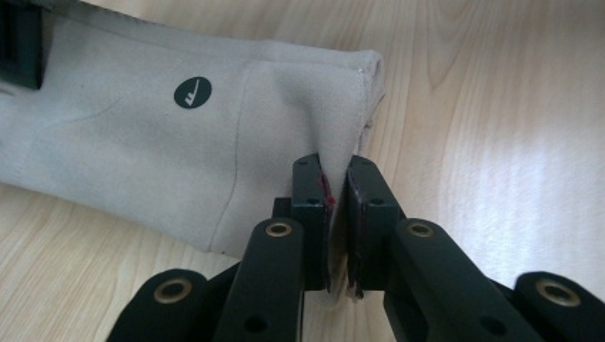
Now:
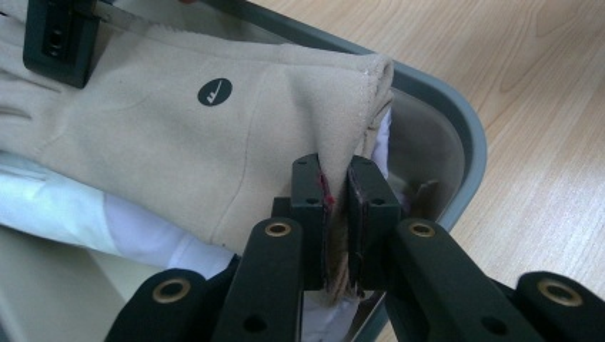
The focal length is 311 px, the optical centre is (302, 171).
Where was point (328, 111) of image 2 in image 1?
moved
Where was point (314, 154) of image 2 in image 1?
moved
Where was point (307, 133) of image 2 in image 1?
moved
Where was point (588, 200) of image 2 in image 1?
out of view
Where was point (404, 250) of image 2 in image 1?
on the gripper
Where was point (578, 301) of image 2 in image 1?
on the gripper
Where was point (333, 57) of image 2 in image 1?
moved
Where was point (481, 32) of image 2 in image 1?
out of view
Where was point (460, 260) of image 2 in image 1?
on the gripper
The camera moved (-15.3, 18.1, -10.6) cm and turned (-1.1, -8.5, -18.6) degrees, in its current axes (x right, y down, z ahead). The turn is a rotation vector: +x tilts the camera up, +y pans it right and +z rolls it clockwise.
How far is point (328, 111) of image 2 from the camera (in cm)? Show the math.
Match in image 1: it moved, so can't triangulate
Depth: about 10.9 cm
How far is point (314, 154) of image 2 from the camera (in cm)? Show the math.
Match in image 1: it moved, so can't triangulate
Depth: about 11.3 cm
